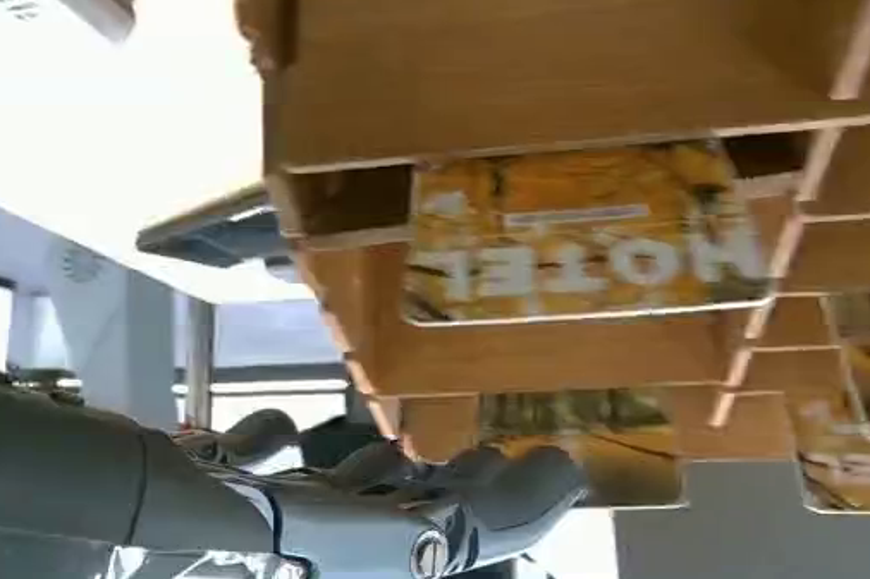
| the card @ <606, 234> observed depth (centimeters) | 12.1 |
